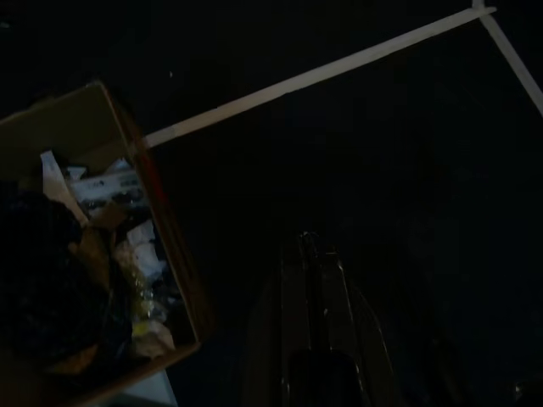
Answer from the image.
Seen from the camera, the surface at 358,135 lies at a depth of 67.6 cm.
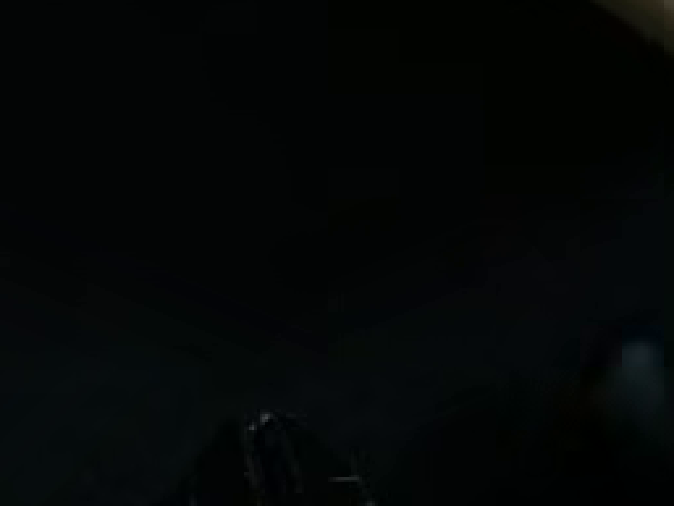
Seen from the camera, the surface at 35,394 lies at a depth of 57.6 cm.
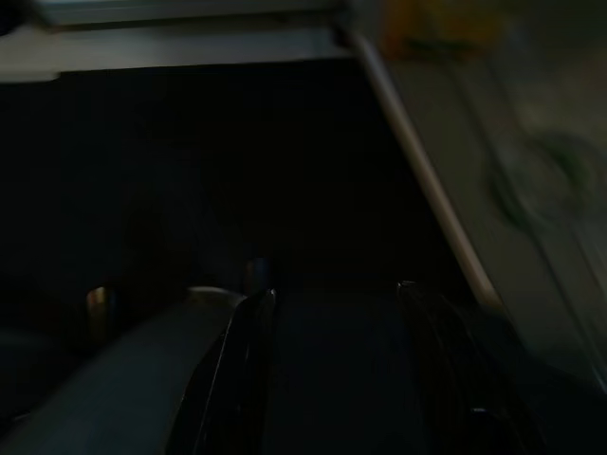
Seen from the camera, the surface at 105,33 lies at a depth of 66.1 cm.
